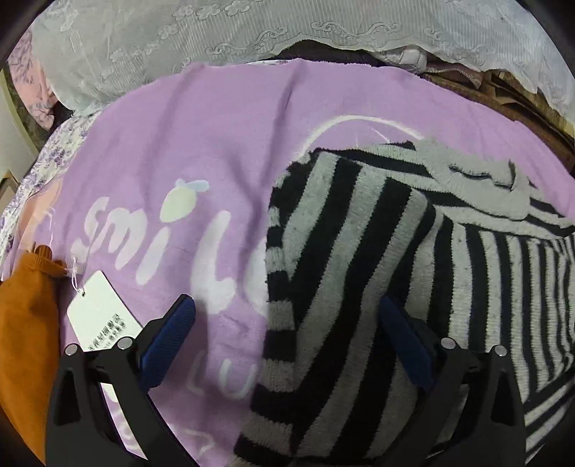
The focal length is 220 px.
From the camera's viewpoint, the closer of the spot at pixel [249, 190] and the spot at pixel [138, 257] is the spot at pixel [138, 257].
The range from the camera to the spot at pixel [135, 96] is 296 mm.
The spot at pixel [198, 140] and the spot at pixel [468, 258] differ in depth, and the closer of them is the spot at pixel [468, 258].
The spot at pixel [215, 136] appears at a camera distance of 180 mm.
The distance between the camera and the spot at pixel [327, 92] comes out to 213 mm.
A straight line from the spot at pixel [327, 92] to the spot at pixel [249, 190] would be 165 mm long.
